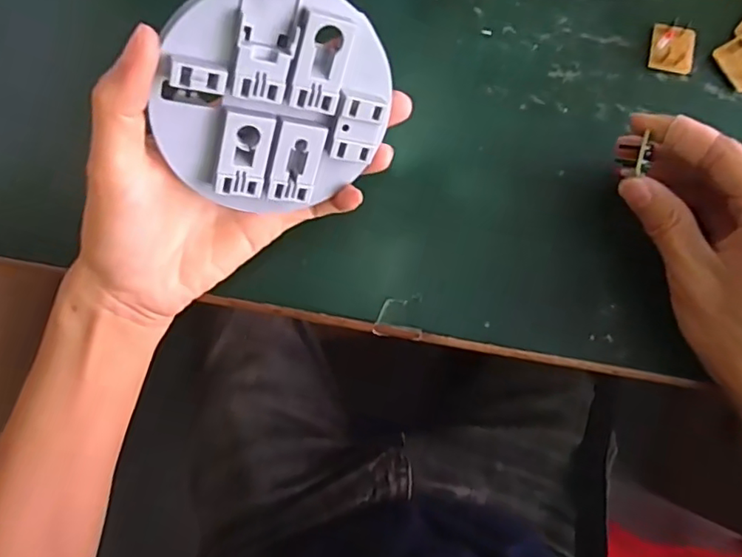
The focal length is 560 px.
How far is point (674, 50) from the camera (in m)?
0.335
